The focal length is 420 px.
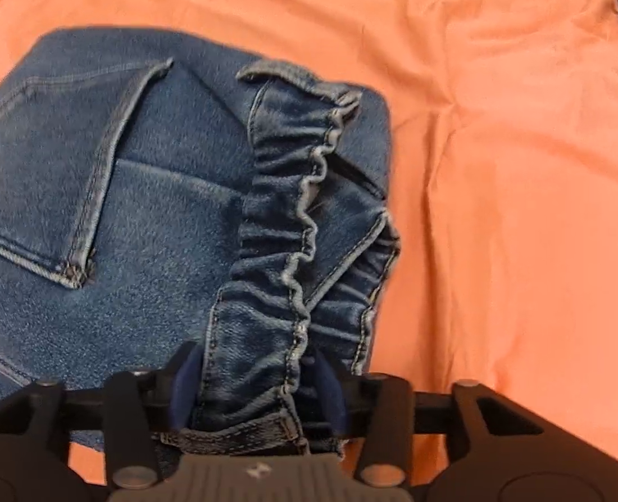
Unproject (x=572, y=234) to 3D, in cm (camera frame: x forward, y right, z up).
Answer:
(24.1, 17.8, 1.1)

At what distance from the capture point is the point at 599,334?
20.9cm

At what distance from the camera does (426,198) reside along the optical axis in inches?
9.86

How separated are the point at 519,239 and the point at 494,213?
0.078 feet

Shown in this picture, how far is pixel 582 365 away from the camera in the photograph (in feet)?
0.660

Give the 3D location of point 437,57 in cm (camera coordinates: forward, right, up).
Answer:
(32.6, 11.6, 16.7)

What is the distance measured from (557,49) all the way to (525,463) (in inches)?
17.69

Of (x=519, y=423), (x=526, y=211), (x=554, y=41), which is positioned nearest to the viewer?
(x=519, y=423)

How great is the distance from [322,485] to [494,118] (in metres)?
0.310

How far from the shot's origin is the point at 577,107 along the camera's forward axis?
305 millimetres

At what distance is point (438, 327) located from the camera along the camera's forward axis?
21.5cm

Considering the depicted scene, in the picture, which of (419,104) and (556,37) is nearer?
(419,104)

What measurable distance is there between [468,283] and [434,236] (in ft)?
0.110

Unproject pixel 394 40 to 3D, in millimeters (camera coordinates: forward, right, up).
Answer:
(335, 80, 186)

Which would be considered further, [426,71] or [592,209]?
[426,71]

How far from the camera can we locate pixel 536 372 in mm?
202

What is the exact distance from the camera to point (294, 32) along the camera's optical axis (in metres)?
0.349

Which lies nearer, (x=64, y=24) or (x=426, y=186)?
(x=426, y=186)

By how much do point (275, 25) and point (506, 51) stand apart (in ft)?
0.745

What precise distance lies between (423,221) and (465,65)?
180 millimetres

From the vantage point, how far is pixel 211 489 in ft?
0.169

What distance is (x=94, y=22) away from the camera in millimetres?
389

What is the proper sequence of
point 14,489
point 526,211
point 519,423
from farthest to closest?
point 526,211, point 519,423, point 14,489
